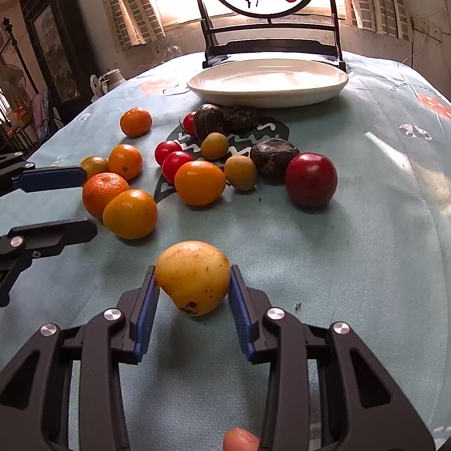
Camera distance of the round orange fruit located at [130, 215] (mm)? The scene depth at the round orange fruit located at [130, 215] is 150 millimetres.
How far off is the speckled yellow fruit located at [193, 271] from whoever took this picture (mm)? From the lens, the speckled yellow fruit located at [193, 271] is about 99 millimetres away.
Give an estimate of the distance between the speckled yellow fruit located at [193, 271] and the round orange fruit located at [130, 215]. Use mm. Straight-line distance, the speckled yellow fruit located at [193, 271] to the round orange fruit located at [130, 215]: 72 millimetres.
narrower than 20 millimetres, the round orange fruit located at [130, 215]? No
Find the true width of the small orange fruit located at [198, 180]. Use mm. Edge to edge, the small orange fruit located at [198, 180] spans 35 millimetres.
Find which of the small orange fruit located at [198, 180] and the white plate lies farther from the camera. Of the small orange fruit located at [198, 180] and the white plate, the one farther from the camera is the white plate.
